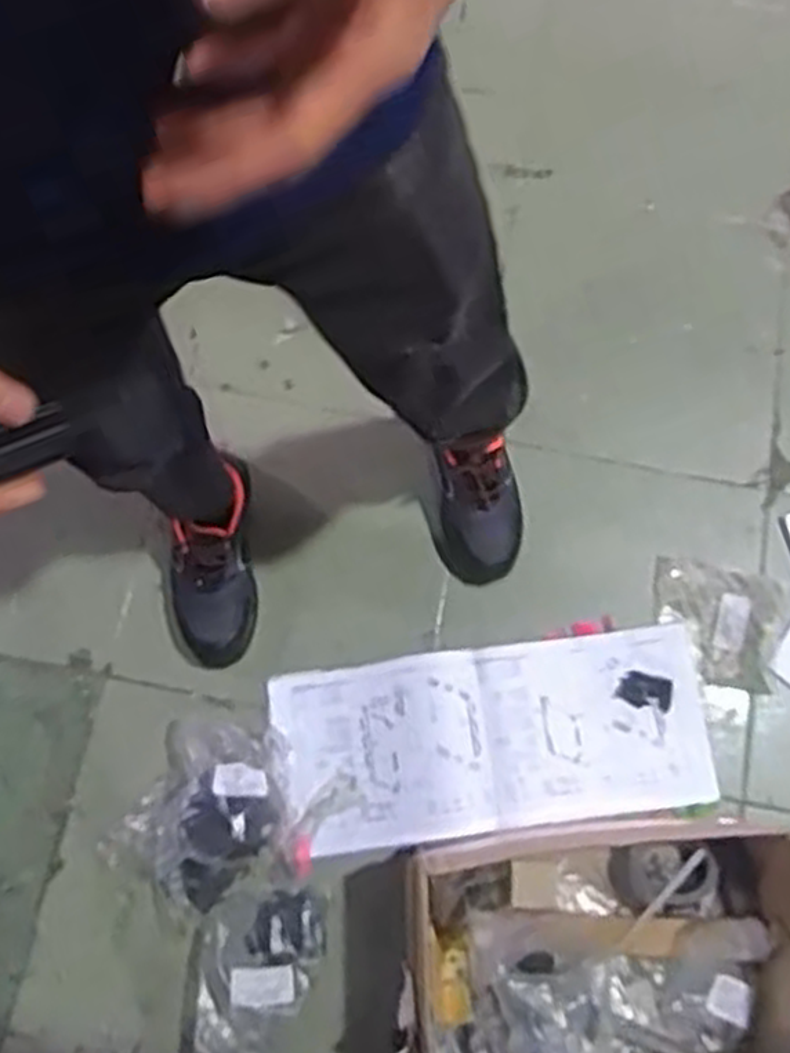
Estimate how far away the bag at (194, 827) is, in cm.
114.5
